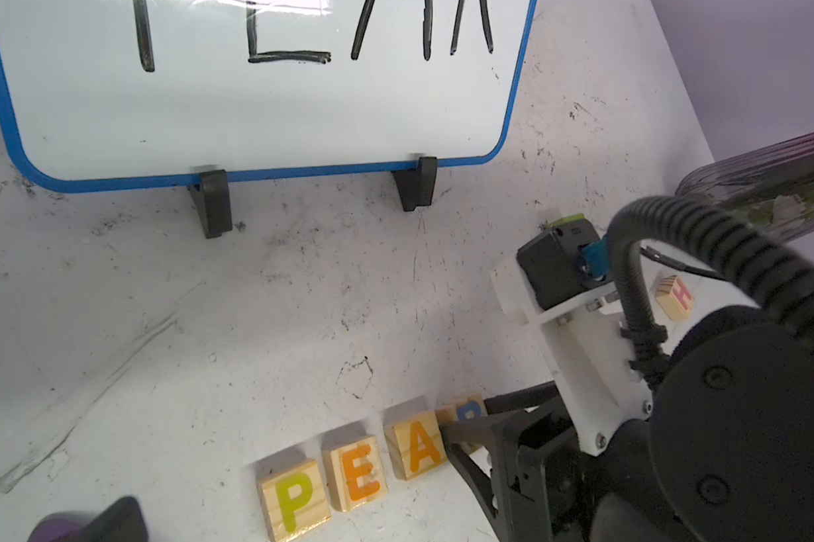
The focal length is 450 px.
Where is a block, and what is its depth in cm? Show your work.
Pixel: (295, 498)
Endpoints: (282, 472), (307, 530)
Size in pixels = √((307 - 282)² + (530 - 472)²) = 63 px
Real size ≈ 3.0 cm
Depth = focal length × real size / size in pixels = 450 × 3.0 / 63 = 21.4 cm
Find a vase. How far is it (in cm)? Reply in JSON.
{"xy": [790, 186], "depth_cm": 41.3}
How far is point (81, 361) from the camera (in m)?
0.21
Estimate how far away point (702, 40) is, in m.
0.61
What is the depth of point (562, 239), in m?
0.20
